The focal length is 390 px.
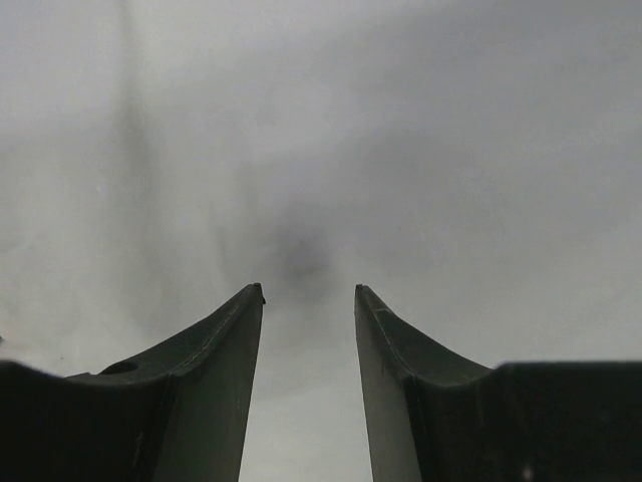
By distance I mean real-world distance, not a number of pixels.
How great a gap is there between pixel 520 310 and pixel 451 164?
8.3 centimetres

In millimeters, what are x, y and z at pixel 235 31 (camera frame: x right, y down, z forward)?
(-32, -78, 141)

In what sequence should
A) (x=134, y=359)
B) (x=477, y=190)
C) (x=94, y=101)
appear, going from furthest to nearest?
(x=477, y=190) > (x=94, y=101) > (x=134, y=359)

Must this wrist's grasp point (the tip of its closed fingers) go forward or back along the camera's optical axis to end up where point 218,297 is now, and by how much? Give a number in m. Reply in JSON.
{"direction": "forward", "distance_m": 0.030}

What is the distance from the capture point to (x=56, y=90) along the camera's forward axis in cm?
14.4

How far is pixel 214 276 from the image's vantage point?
0.175 metres

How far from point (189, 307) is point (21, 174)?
8.5 centimetres

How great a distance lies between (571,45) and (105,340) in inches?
9.30

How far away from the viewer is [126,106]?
148 mm

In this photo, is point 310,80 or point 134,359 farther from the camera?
point 310,80

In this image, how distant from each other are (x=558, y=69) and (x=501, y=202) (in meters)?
0.055

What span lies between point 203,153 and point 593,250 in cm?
18.1

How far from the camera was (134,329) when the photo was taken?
183 mm

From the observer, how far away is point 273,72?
14.7cm

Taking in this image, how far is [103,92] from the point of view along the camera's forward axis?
5.73 inches

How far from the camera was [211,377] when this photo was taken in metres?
0.079

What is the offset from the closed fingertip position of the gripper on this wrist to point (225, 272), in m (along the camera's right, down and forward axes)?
(-0.037, -0.007, 0.026)

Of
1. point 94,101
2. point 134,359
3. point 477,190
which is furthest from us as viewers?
point 477,190

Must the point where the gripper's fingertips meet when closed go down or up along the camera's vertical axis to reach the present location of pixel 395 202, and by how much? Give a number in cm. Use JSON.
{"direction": "up", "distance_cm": 3.7}

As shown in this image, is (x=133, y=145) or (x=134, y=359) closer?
(x=134, y=359)

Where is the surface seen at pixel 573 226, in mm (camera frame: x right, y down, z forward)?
(114, -9, 177)

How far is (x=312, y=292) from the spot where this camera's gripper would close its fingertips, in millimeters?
32

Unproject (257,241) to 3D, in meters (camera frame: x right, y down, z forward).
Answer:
(-0.029, -0.002, 0.171)

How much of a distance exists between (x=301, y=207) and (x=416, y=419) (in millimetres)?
126

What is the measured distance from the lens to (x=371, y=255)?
0.579 feet

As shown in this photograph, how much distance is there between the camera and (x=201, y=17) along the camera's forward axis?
0.139 meters

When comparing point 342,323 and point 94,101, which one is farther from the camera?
point 342,323
